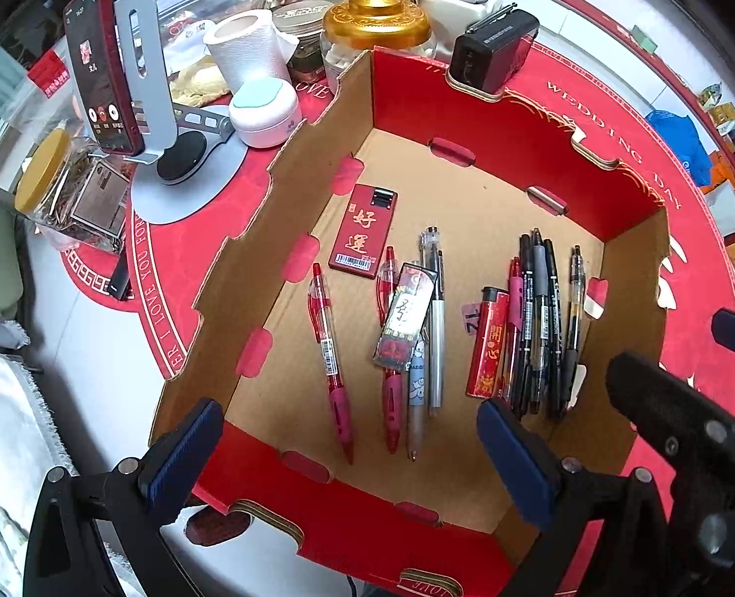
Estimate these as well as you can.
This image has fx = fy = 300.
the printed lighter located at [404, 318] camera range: 19.0 cm
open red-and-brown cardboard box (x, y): [505, 141]
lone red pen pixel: [330, 363]
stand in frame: True
